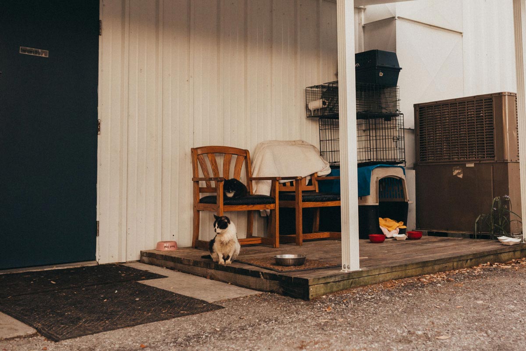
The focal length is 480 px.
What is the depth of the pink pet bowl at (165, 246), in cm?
452.3
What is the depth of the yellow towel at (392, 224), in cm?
522.1
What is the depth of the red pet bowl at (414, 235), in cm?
502.7
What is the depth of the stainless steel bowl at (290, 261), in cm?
335.9
